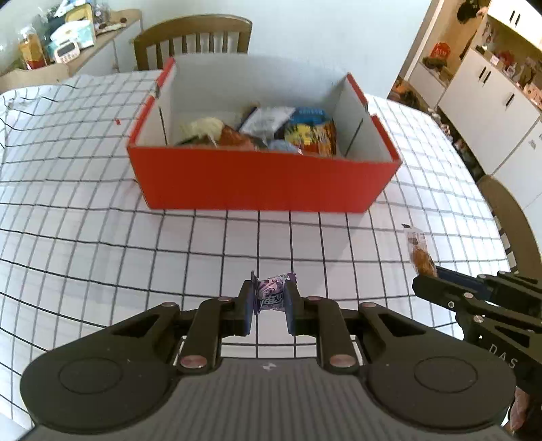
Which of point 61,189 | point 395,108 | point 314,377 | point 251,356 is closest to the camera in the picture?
point 314,377

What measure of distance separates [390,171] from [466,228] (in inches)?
10.40

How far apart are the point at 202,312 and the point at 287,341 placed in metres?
0.18

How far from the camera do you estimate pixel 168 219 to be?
0.930ft

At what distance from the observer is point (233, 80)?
0.35 m

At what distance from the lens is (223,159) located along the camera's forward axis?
21.7 cm

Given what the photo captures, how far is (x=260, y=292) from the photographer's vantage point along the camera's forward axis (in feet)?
0.46

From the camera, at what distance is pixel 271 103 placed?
39.0 centimetres

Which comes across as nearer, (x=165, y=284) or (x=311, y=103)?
(x=165, y=284)

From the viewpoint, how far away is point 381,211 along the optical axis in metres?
0.34

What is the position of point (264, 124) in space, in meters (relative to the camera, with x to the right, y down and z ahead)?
(-0.006, -0.134, 0.315)

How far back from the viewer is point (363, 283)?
0.28 meters

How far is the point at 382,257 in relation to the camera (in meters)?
0.30

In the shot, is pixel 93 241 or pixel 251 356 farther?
pixel 93 241

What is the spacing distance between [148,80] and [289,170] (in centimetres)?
42.6

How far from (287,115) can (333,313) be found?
0.950 ft

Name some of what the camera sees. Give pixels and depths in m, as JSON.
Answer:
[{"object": "red box", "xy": [264, 185], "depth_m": 0.257}, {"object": "small purple candy", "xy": [270, 292], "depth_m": 0.141}, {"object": "checked worktop", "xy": [102, 237], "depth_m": 0.257}]

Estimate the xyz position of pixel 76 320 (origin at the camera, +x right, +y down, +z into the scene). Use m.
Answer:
(-0.209, 0.102, 0.204)
